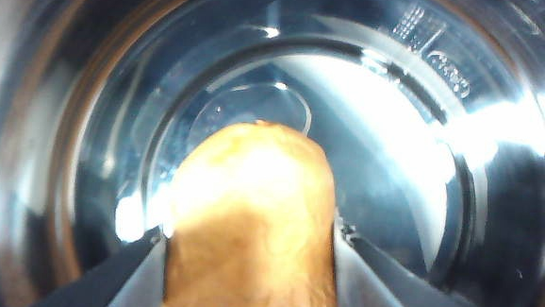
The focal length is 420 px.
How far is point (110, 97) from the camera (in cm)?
16.5
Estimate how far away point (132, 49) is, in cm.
16.2
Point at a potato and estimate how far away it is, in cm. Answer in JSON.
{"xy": [250, 264], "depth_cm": 11.7}
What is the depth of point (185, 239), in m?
0.121
